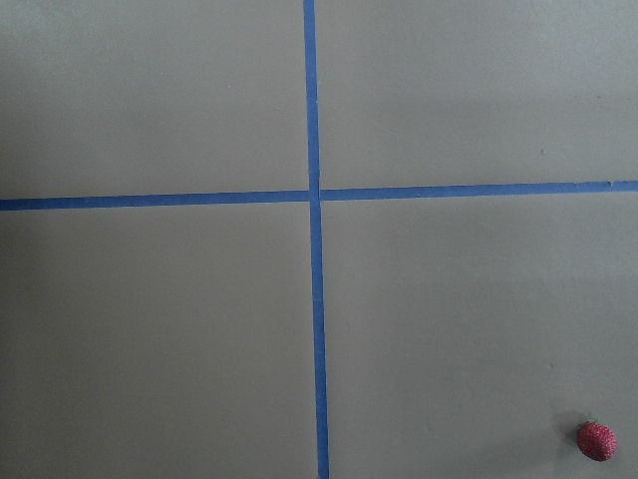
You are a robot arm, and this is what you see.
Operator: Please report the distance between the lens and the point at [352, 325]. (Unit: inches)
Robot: 16 in
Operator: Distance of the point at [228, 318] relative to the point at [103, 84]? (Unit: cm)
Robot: 24 cm
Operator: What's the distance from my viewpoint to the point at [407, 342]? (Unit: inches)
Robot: 16 in
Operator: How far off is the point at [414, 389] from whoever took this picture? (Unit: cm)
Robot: 41 cm
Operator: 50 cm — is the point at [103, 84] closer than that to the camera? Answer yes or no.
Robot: yes
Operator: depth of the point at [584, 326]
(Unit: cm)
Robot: 41 cm
